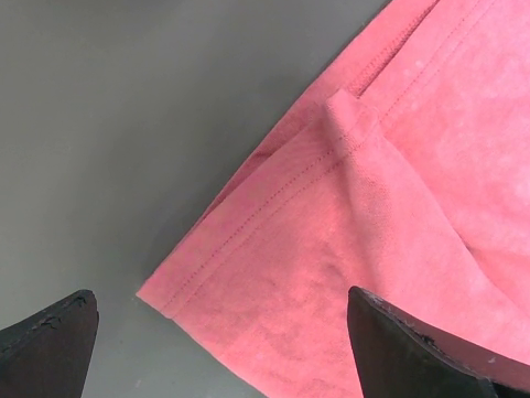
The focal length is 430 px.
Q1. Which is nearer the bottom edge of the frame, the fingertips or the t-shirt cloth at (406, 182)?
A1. the fingertips

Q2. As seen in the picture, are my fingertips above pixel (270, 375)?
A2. yes

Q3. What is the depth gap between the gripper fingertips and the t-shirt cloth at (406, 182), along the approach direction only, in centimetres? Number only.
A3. 4.4

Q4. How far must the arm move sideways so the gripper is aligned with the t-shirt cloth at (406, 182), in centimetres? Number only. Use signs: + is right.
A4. +7.2

